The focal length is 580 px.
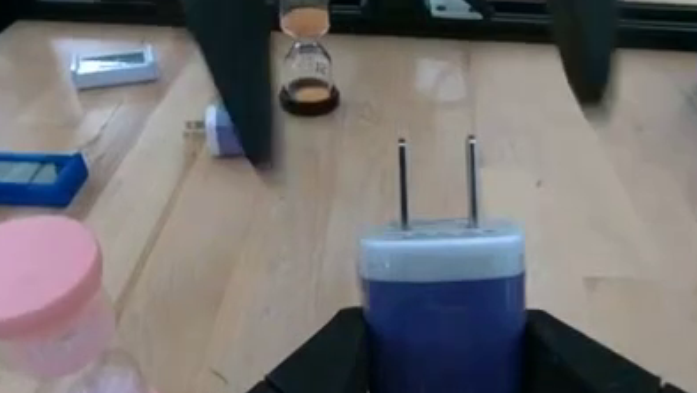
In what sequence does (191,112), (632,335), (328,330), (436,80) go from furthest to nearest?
(436,80) → (191,112) → (632,335) → (328,330)

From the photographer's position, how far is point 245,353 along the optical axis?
0.263 m

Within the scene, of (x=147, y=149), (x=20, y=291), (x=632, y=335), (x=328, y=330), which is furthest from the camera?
(x=147, y=149)

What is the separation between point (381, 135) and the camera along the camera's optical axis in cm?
41.1

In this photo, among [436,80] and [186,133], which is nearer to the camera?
[186,133]

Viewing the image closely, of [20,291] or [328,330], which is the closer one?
[328,330]

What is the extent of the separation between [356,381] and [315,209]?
0.865 ft

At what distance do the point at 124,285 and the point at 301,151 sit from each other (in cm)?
14.9

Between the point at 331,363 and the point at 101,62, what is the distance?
460 millimetres

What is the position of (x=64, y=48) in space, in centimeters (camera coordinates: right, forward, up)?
(-24.6, 52.5, 12.8)

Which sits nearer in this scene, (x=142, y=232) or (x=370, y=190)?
(x=142, y=232)

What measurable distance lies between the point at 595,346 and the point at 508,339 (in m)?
0.013

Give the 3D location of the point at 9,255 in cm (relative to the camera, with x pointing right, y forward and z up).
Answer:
(-9.9, 17.4, -1.8)

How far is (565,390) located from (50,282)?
145mm

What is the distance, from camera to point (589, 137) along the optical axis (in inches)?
16.09

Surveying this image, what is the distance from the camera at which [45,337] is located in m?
0.166

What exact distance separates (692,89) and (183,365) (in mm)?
452

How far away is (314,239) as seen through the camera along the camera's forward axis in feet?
1.063

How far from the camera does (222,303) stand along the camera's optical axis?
11.30 inches

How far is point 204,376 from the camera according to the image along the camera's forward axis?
253mm

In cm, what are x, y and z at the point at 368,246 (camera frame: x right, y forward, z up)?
(0.4, 9.5, -0.8)

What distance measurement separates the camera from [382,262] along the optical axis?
9.3cm

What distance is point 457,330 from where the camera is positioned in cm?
9.0
